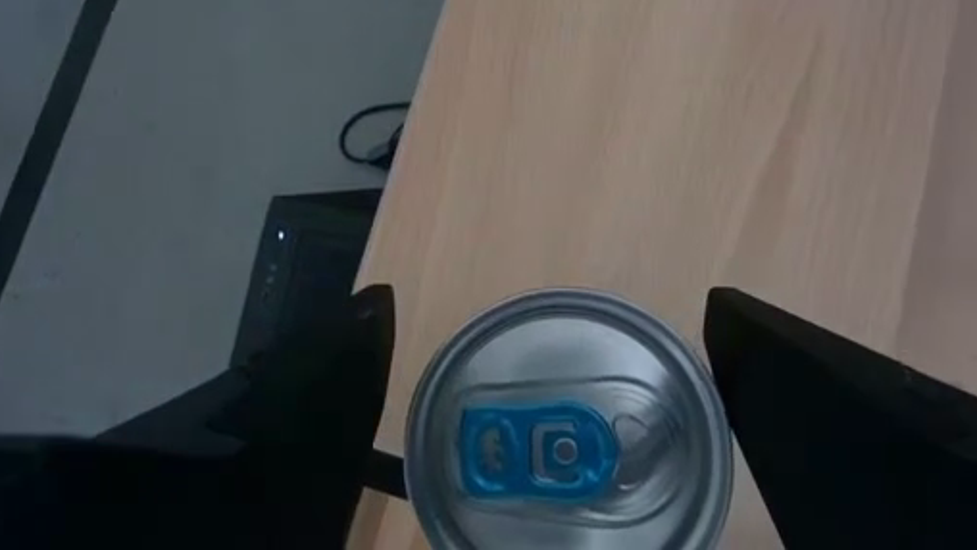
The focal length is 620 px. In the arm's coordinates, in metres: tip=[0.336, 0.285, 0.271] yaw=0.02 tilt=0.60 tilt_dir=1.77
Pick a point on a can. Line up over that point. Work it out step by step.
Can: pixel (570, 435)
Where the gripper would land: (557, 318)
Gap right in the image ~ 0.002 m
Gap up in the image ~ -0.017 m
Image right, in the arm's axes = (cos(yaw), sin(yaw)) = (cos(0.02), sin(0.02)) = (1.000, 0.020)
Image up, in the arm's axes = (-sin(yaw), cos(yaw)) = (-0.020, 1.000)
Move = gap right * image right + gap up * image up = 0.002 * (1.000, 0.020) + (-0.017) * (-0.020, 1.000) = (0.002, -0.017) m
Target = tip + move = (0.336, 0.285) + (0.002, -0.017) = (0.338, 0.268) m
Distance to move = sqrt(0.002**2 + (-0.017)**2) = 0.017 m
Lined up before moving (within 0.02 m)? 0.017 < 0.02, so yes
